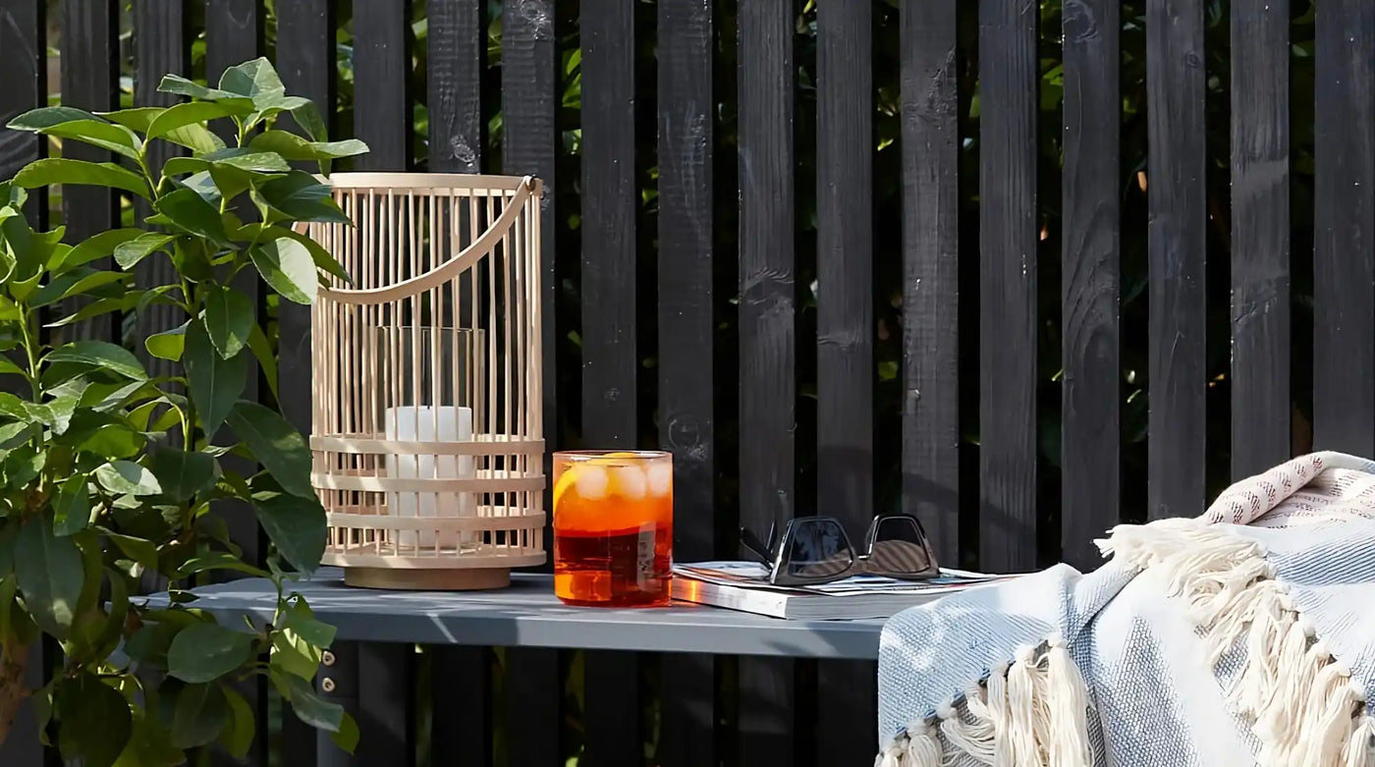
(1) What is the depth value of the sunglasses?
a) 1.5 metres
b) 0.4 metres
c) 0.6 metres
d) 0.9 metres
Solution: a)
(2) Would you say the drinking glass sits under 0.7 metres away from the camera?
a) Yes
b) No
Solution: b)
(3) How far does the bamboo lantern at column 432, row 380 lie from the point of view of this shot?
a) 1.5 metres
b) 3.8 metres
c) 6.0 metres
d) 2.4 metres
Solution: a)
